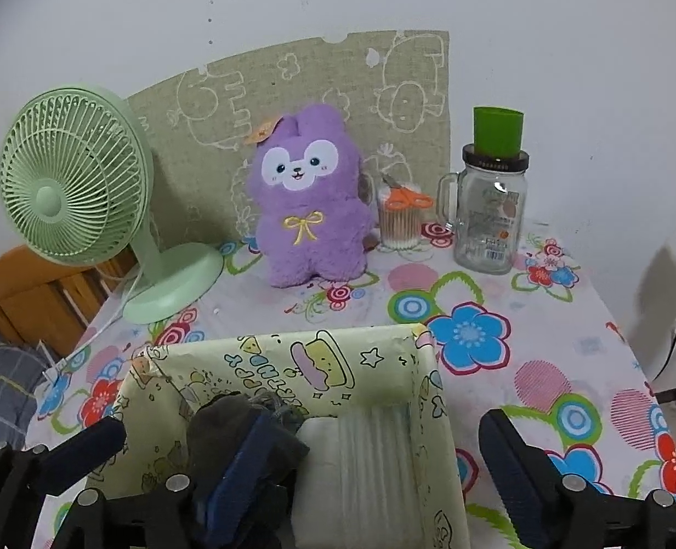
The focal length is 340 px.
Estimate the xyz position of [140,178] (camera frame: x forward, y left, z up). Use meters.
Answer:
(0.291, 0.200, 0.103)

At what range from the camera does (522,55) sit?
32.7cm

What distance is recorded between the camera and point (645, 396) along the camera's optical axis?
194 millimetres

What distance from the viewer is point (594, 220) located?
1.441ft

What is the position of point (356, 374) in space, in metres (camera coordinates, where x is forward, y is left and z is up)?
(0.199, -0.011, -0.061)

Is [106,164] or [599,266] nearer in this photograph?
[106,164]

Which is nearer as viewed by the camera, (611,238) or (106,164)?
(106,164)

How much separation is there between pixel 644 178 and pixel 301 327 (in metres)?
0.589

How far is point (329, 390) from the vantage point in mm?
207

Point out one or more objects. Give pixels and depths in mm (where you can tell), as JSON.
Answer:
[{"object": "purple plush bunny", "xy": [308, 197], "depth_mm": 363}, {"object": "green desk fan", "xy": [81, 181]}, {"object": "yellow cartoon-print box", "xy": [289, 356], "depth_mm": 196}, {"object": "clear plastic pack", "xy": [361, 476]}]

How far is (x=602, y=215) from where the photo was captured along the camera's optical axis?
0.431 metres

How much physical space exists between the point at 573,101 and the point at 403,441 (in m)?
0.484

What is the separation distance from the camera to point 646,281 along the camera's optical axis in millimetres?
480

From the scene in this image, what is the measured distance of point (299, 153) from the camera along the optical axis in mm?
373

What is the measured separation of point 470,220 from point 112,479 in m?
0.383

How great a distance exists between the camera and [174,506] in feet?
0.196

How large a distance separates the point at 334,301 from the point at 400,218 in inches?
5.23

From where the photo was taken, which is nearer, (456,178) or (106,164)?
(106,164)
